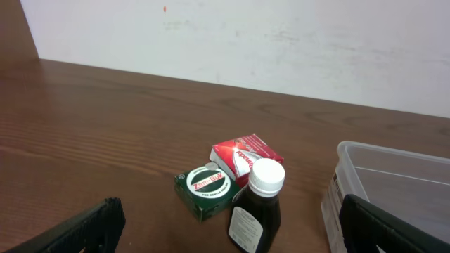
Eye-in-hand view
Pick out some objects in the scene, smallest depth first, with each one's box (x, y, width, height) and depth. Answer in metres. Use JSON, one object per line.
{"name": "dark bottle with white cap", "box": [228, 158, 57, 95], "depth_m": 0.215}
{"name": "green soap box", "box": [174, 167, 66, 56], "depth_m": 0.281}
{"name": "clear plastic container", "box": [322, 141, 128, 112], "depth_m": 0.291}
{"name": "red and white box", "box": [210, 134, 74, 53], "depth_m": 0.320}

